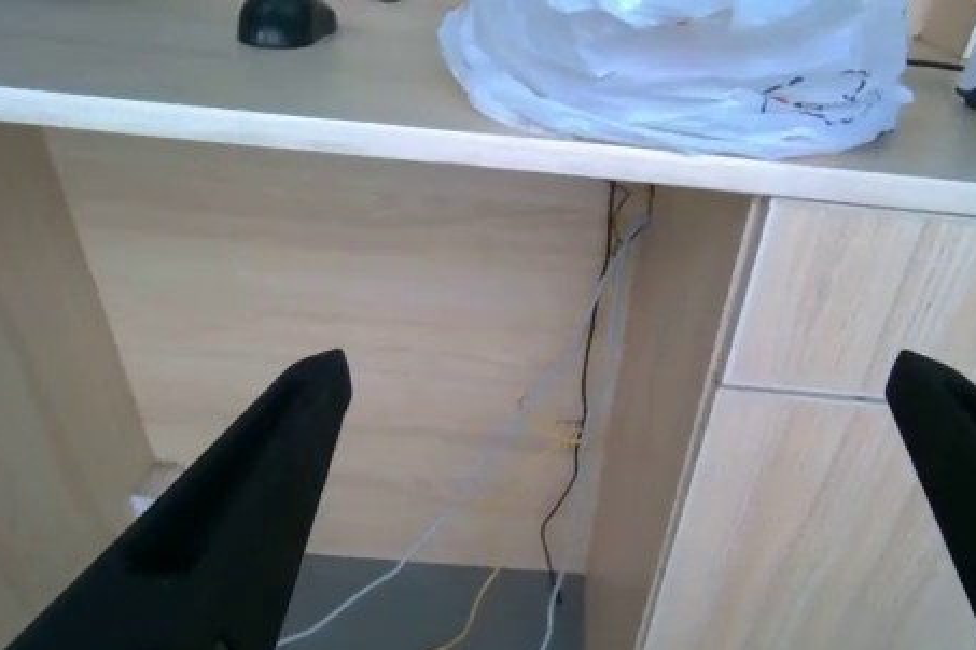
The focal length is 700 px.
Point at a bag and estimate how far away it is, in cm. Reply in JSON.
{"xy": [681, 65], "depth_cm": 31.6}
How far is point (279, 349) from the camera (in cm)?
98.4
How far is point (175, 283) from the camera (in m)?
0.922
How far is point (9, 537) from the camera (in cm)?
83.4
